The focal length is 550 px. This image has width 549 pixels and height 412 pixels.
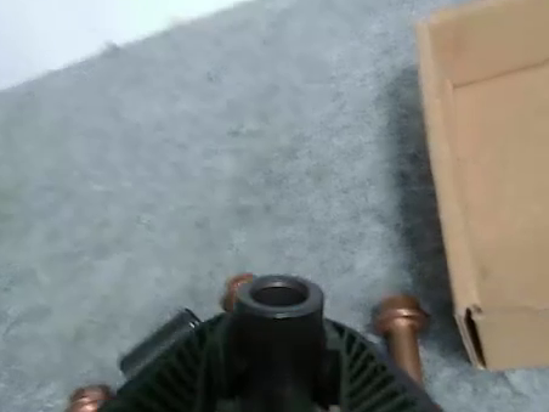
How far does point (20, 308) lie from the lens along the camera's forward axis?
0.29 m

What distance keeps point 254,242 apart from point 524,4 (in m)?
0.16

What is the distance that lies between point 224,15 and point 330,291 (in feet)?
0.93

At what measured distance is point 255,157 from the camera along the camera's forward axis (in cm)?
29.8

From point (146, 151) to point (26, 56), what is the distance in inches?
8.32

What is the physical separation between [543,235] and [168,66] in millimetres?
299

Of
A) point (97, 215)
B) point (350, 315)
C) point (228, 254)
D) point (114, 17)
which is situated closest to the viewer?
point (350, 315)

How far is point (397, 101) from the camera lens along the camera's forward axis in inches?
11.07

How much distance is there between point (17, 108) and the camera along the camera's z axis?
1.530ft

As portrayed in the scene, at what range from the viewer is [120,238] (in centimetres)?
29.8

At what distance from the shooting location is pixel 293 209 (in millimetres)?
260

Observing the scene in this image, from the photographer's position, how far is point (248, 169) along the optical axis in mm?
294

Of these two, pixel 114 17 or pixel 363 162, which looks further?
pixel 114 17

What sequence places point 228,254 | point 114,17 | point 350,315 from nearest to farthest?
1. point 350,315
2. point 228,254
3. point 114,17

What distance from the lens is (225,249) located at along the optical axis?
261 mm

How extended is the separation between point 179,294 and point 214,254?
0.081 feet

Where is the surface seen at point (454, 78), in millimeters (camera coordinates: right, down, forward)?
(88, -62, 264)

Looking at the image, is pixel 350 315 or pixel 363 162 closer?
pixel 350 315

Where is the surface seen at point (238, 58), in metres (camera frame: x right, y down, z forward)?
(-0.024, -0.099, 0.377)

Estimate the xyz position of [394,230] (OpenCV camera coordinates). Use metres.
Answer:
(0.050, 0.010, 0.227)

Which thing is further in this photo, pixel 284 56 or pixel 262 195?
pixel 284 56

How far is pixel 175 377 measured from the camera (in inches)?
4.05

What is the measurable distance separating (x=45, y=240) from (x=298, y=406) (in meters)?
0.25
